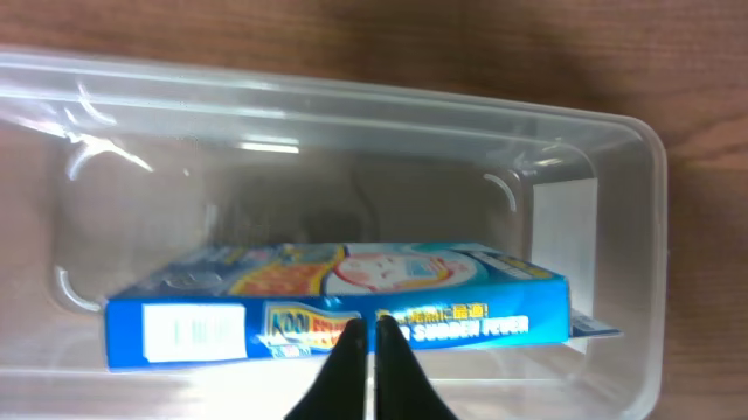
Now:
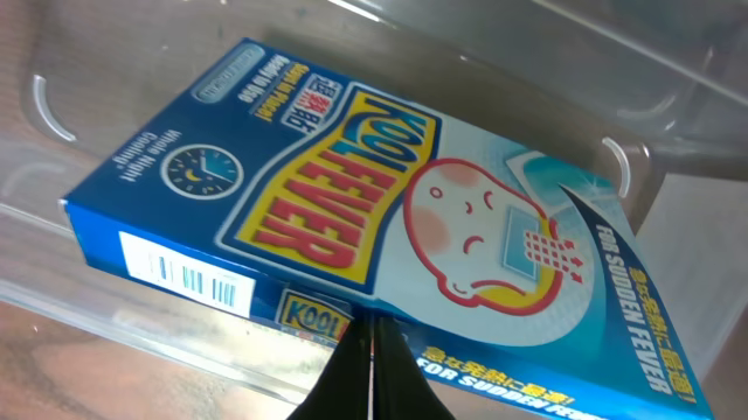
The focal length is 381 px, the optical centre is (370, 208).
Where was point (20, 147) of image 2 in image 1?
[53, 326]
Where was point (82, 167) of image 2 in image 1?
hidden
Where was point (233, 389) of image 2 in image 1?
out of view
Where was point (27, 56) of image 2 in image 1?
[51, 256]
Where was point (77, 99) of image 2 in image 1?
[94, 277]
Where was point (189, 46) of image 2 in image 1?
[174, 217]
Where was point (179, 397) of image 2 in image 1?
out of view
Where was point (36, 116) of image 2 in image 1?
[63, 298]
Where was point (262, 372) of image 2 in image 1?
out of view
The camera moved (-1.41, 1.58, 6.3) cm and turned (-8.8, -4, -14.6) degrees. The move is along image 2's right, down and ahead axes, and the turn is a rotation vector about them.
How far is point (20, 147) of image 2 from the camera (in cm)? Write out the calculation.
Match in image 1: (53, 326)
Lens distortion: small
Corrected for the turn = (53, 326) rotated by (8.8, 4, 14.6) degrees = (90, 187)
Shift in x = 90 - 20 = 70 px
Pixels from centre = 90 - 370 = -280 px
Depth = (focal length × move right - pixels from centre × move ahead) / shift = (381 × (-1.41) - (-280) × 6.3) / 70 = (-537.21 - (-1764)) / 70 = 1226.79 / 70 = 17.5 cm
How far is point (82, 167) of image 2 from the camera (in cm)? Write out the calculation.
Match in image 1: hidden, so can't triangulate
Depth by eye ≈ 17.9 cm
